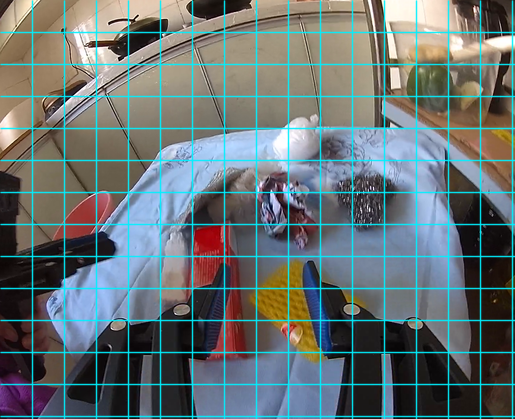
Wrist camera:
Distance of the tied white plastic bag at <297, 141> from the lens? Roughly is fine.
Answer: Maybe 27cm.
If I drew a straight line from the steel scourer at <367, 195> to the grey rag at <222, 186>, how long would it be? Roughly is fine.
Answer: Around 16cm, point to point.
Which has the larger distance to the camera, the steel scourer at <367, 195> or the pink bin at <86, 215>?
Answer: The pink bin is deeper.
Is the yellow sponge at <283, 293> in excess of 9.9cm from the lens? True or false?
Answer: true
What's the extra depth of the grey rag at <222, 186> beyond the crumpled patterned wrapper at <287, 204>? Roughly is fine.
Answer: Looks like 5cm.
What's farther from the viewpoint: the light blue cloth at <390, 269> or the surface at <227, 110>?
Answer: I think the surface at <227, 110>.
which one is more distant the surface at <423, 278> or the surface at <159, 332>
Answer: The surface at <423, 278> is more distant.
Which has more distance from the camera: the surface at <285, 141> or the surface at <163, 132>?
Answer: That would be the surface at <163, 132>.
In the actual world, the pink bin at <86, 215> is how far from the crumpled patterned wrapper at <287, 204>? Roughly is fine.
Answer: 53cm or so.
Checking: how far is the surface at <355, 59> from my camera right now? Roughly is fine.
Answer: 68cm from the camera.
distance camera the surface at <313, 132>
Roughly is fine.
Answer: Roughly 27cm.
